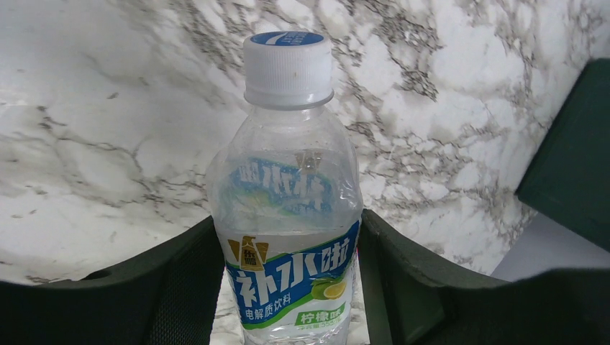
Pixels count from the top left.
**Question:** Which has more distance from the camera: the surface at (480, 53) or the surface at (60, 207)?
**Answer:** surface at (480, 53)

**Question:** How far away from the viewer does the surface at (588, 46) sit (centimetres)? Digits only.
**Answer:** 47

**Question:** Can you tell how far the surface at (239, 37) is from the camera (centimetres)? Digits only.
**Answer:** 21

